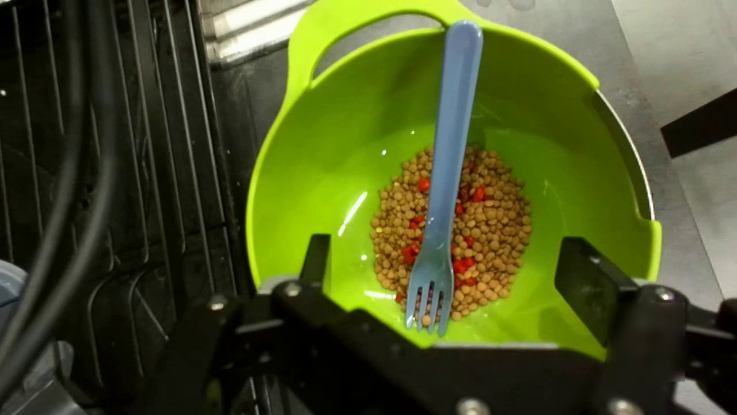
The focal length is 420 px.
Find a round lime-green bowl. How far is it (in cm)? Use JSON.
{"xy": [354, 124], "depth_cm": 25.7}
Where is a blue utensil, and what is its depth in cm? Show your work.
Location: (430, 277)
Endpoints: (431, 289), (470, 21)
Size in pixels = √((470 - 431)² + (289 - 21)²) = 271 px
Physical size ≈ 15.1 cm
Distance = focal length · physical size / size in pixels = 420 · 15.1 / 271 = 23.4 cm
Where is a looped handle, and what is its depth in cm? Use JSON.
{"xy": [334, 18], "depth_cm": 22.0}
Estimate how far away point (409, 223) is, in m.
0.271
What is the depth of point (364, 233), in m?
0.281
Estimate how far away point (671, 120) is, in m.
1.076
